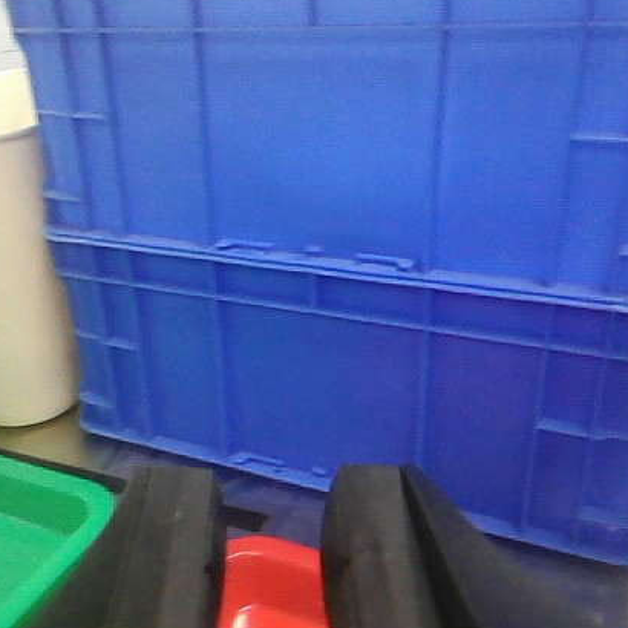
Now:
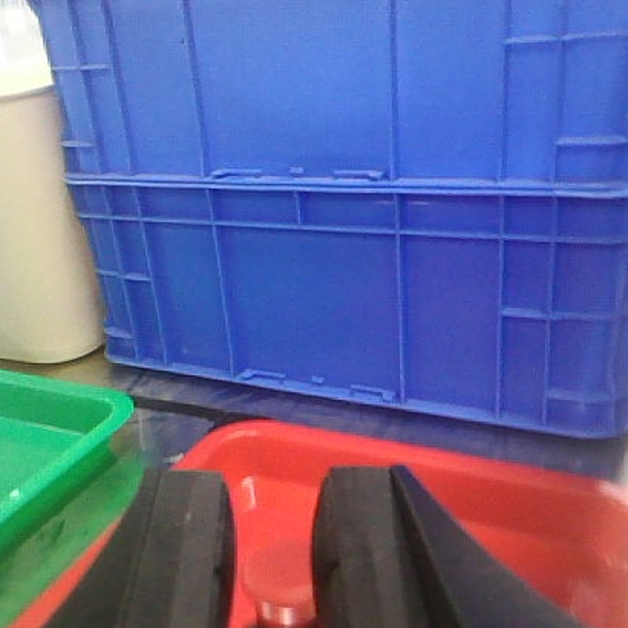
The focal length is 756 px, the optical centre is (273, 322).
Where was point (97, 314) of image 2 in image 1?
[70, 375]
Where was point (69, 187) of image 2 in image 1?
[49, 242]
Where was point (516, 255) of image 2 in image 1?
[561, 366]
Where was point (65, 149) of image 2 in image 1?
[47, 200]
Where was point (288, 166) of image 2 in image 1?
[305, 243]
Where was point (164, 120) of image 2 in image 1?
[165, 180]
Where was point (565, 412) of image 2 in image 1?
[599, 535]
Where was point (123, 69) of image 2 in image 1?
[120, 120]
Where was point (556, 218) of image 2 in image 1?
[612, 333]
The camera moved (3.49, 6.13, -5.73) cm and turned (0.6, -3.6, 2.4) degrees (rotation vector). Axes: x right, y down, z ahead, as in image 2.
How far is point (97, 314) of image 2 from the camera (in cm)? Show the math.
Same point in image 1: (70, 375)
Lens distortion: small
With the camera's turn undone = (70, 375) rotated by (-0.6, 3.6, -2.4) degrees = (122, 389)
Parallax in y = 389 − 314 = 75 px
Pixels from centre = 389 − 322 = 67 px
Depth = (focal length × move down − pixels from centre × move ahead) / parallax = (756 × 6.13 − 67 × (-5.73)) / 75 = (4634.28 − (-383.91)) / 75 = 5018.19 / 75 = 66.9 cm
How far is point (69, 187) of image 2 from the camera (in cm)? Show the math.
Same point in image 1: (49, 242)
Lens distortion: small
With the camera's turn undone = (49, 242) rotated by (-0.6, 3.6, -2.4) degrees = (97, 260)
Parallax in y = 260 − 187 = 73 px
Pixels from centre = 260 − 322 = -62 px
Depth = (focal length × move down − pixels from centre × move ahead) / parallax = (756 × 6.13 − (-62) × (-5.73)) / 73 = (4634.28 − 355.26) / 73 = 4279.02 / 73 = 58.6 cm
